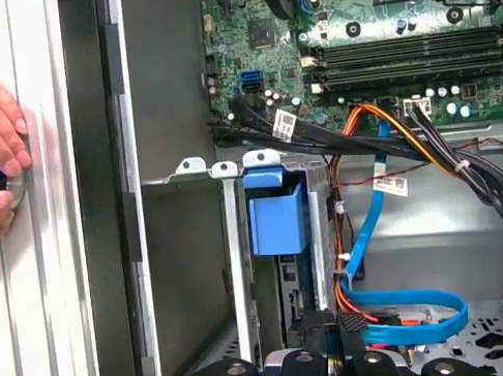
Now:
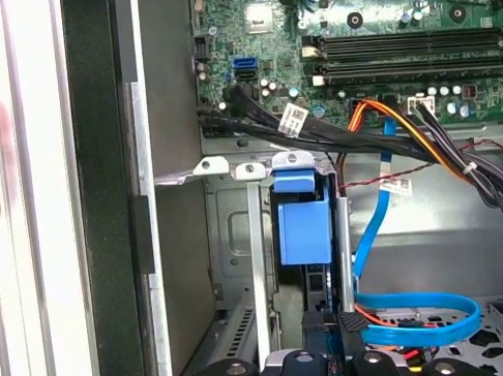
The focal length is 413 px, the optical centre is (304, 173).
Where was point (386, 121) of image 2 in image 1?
[381, 123]
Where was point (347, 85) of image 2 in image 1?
[347, 91]
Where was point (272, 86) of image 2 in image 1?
[276, 96]
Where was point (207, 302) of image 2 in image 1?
[221, 301]
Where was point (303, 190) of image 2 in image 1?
[271, 185]
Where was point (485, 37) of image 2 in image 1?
[484, 36]
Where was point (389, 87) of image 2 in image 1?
[388, 91]
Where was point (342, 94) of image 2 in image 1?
[341, 100]
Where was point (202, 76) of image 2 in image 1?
[212, 90]
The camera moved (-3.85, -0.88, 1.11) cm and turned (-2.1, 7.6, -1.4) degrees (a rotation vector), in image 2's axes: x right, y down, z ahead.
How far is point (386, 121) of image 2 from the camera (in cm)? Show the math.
Match in image 1: (381, 123)
Lens distortion: small
With the camera's turn undone = (381, 123) rotated by (2.1, -7.6, 1.4) degrees = (327, 110)
Disparity in x = 327 − 386 = -59 px
Pixels from centre = 327 − 304 = 23 px
Depth = (focal length × move right − pixels from centre × move ahead) ÷ disparity = (413 × (-3.85) − 23 × 1.11) ÷ (-59) = (-1590.05 − 25.53) ÷ (-59) = -1615.58 ÷ (-59) = 27.4 cm
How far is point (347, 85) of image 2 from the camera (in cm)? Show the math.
Match in image 1: (347, 91)
Lens distortion: small
With the camera's turn undone = (347, 91) rotated by (2.1, -7.6, 1.4) degrees = (294, 76)
Disparity in x = 294 − 347 = -53 px
Pixels from centre = 294 − 304 = -10 px
Depth = (focal length × move right − pixels from centre × move ahead) ÷ disparity = (413 × (-3.85) − (-10) × 1.11) ÷ (-53) = (-1590.05 − (-11.1)) ÷ (-53) = -1578.95 ÷ (-53) = 29.8 cm
